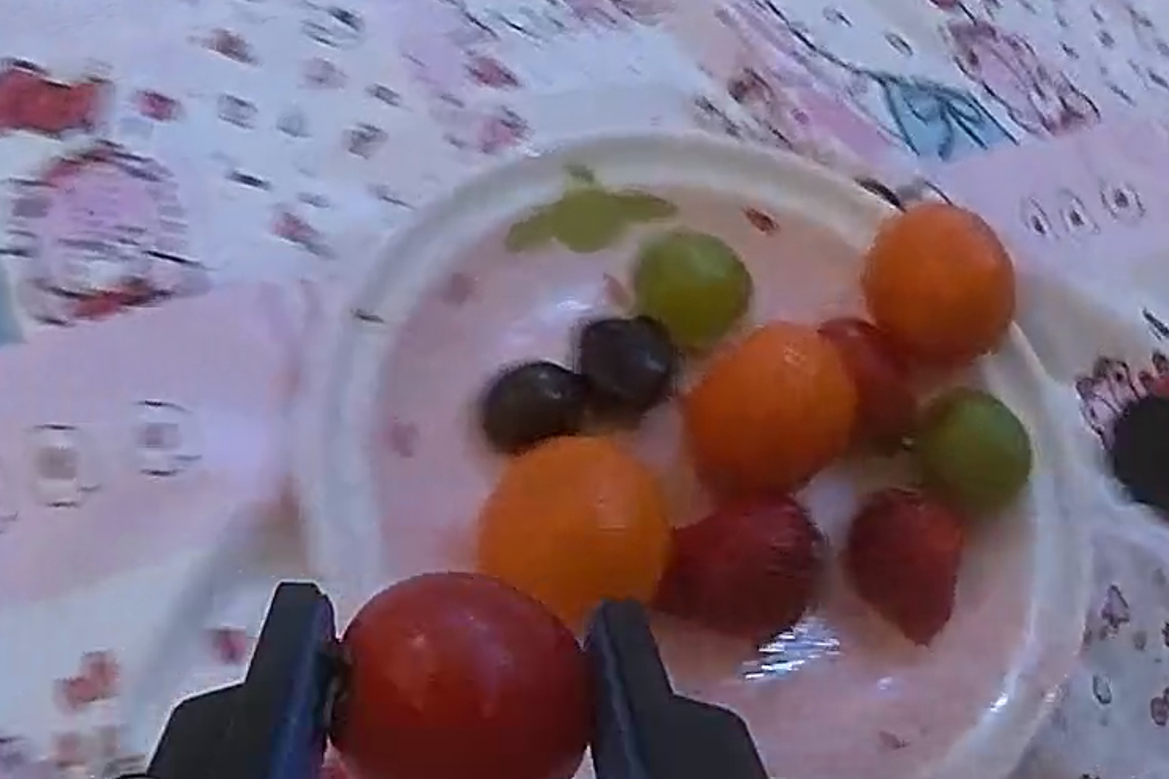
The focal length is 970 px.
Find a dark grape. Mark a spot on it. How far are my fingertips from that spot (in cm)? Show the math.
Where the fingertips would meet: at (452, 629), depth ≈ 13.1 cm
Dark grape: at (530, 399), depth ≈ 22.9 cm
Forward = object depth - fingertip depth = 22.9 - 13.1 = 9.8 cm
Right of the fingertips ≈ 1.8 cm
Down from the fingertips ≈ -2.9 cm
Distance = √(forward² + right² + down²) = √(9.8² + 1.8² + (-2.9)²) = 10.4 cm
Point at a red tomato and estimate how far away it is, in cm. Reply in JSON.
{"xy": [469, 685], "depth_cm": 10.4}
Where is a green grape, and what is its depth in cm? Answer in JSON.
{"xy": [688, 279], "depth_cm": 23.9}
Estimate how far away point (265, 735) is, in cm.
8.9
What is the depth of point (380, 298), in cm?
23.0
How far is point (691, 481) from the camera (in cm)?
22.8
